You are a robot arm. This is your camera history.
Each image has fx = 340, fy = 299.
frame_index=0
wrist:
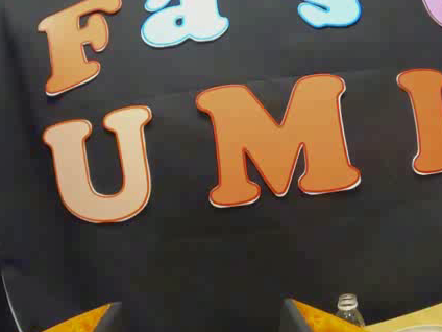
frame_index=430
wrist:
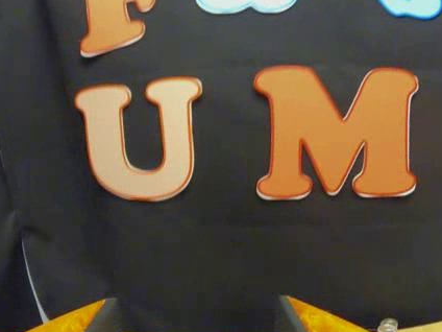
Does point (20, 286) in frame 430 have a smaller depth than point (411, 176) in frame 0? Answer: nope
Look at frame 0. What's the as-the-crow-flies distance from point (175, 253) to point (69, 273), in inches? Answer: 14.8
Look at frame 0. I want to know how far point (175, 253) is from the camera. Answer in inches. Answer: 29.9
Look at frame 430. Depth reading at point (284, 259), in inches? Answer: 27.6
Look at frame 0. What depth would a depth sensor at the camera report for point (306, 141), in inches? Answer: 27.6
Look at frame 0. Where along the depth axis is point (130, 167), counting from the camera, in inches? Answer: 31.0
